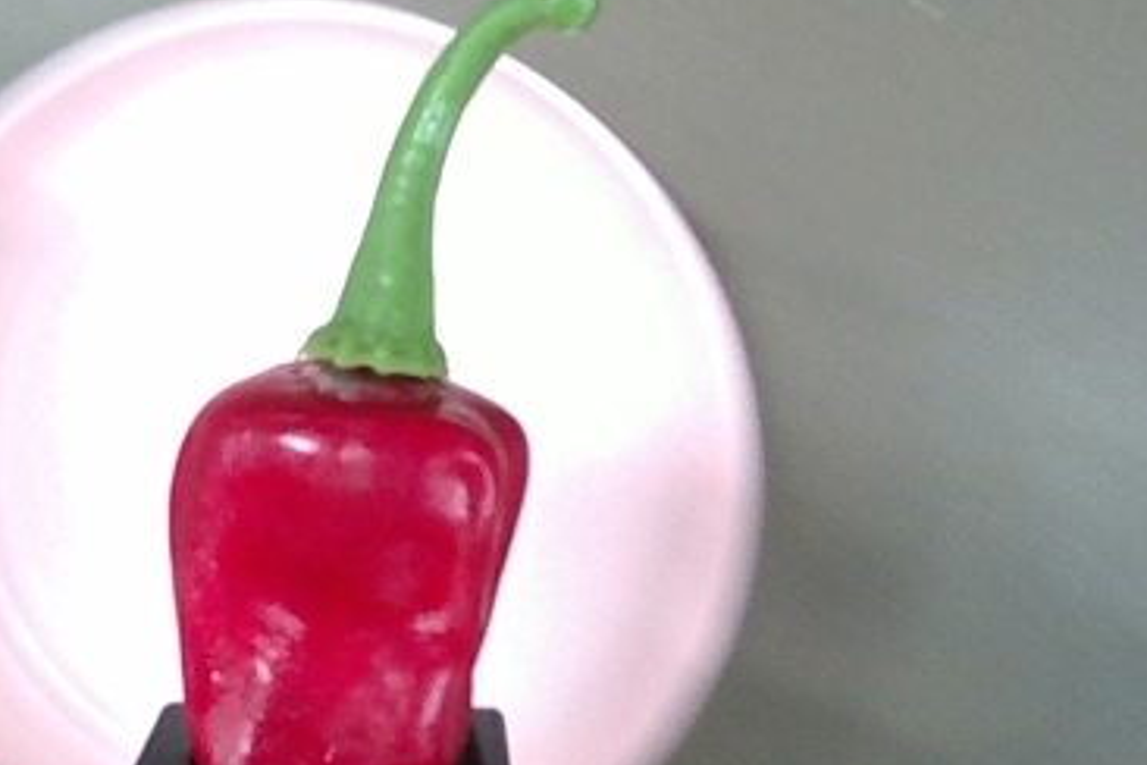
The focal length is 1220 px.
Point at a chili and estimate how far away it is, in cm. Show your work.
Location: (346, 606)
Edges: (172, 508), (507, 555)
Apparent size = √((507 − 172)² + (555 − 508)²) = 338 px
Physical size ≈ 3.6 cm
Distance = focal length × physical size / apparent size = 1220 × 3.6 / 338 = 13.0 cm
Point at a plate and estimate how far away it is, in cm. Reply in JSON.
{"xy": [48, 380], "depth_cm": 28.2}
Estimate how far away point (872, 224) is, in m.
0.270
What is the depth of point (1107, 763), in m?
0.270
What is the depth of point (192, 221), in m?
0.277
